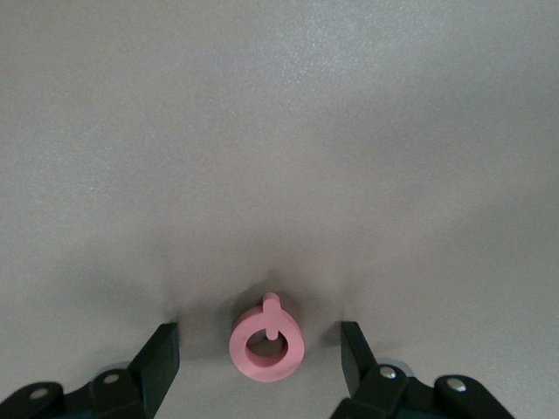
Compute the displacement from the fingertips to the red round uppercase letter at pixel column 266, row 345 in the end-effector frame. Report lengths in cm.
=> Right: 0.4 cm, down: 0.3 cm and back: 0.6 cm.
